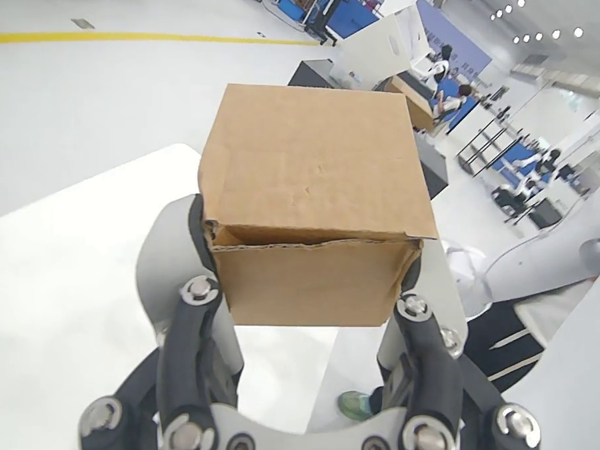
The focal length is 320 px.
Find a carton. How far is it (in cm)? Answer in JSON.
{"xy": [313, 180], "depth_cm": 10.5}
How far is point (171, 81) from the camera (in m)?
2.36
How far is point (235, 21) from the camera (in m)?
4.29
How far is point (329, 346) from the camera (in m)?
0.67
